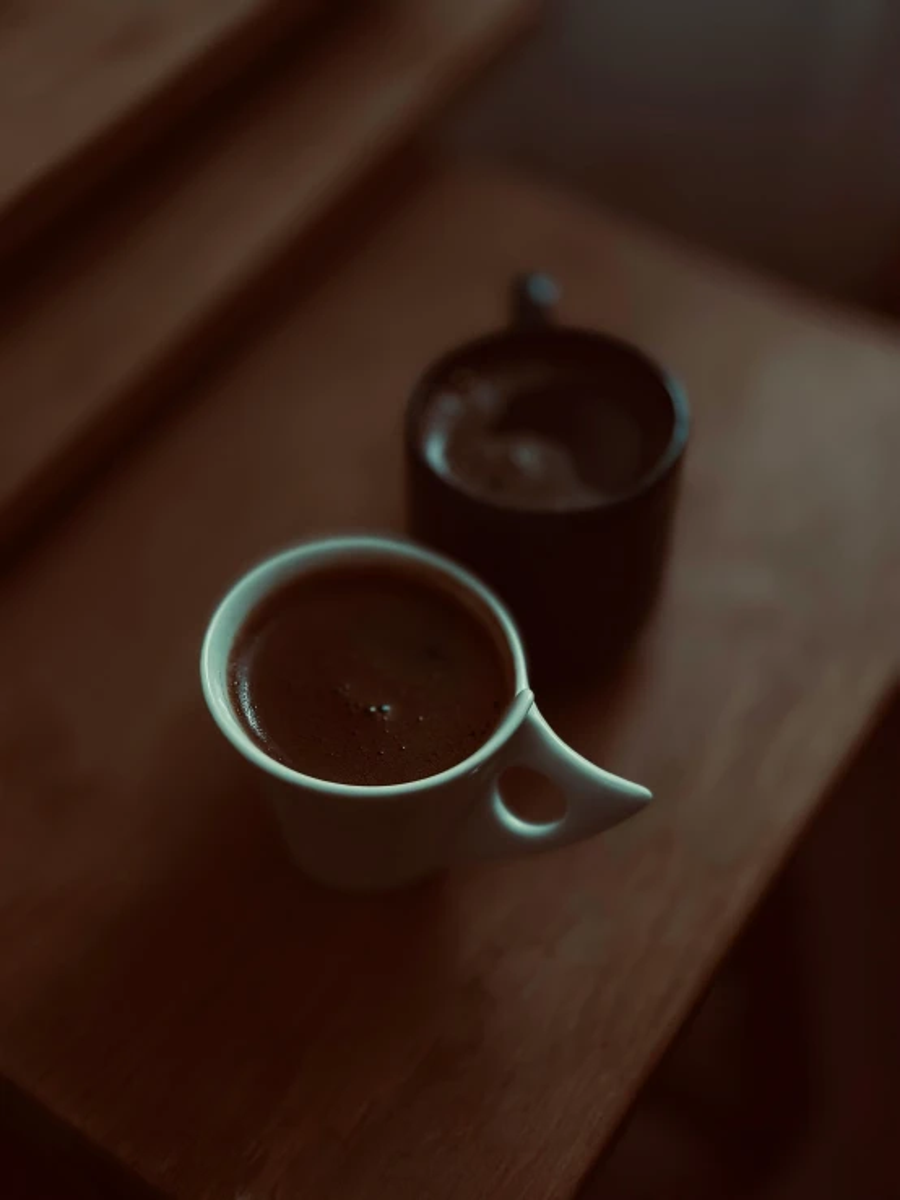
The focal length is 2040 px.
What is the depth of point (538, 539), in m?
0.518
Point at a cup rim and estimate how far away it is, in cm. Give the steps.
Pixel: (324, 554)
Edge pixels: (207, 632), (525, 681)
Size in the image = √((525 - 207)² + (681 - 632)²) = 322 px
Physical size ≈ 8.1 cm
Depth = focal length × physical size / size in the image = 2040 × 8.1 / 322 = 51.3 cm
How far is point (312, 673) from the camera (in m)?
0.513
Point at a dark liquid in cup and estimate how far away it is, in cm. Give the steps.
Pixel: (369, 676)
Edge pixels: (229, 666), (512, 686)
Size in the image = √((512 - 229)² + (686 - 666)²) = 284 px
Physical size ≈ 7.1 cm
Depth = focal length × physical size / size in the image = 2040 × 7.1 / 284 = 51.0 cm
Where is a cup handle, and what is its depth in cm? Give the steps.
Pixel: (567, 775)
Edge pixels: (463, 827), (636, 783)
Size in the image = √((636 - 463)² + (827 - 783)²) = 179 px
Physical size ≈ 4.2 cm
Depth = focal length × physical size / size in the image = 2040 × 4.2 / 179 = 47.9 cm
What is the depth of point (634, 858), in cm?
54.0
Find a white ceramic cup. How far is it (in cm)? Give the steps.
Pixel: (431, 802)
Edge pixels: (213, 617), (564, 845)
Size in the image = √((564 - 213)² + (845 - 617)²) = 419 px
Physical size ≈ 10.2 cm
Depth = focal length × physical size / size in the image = 2040 × 10.2 / 419 = 49.7 cm
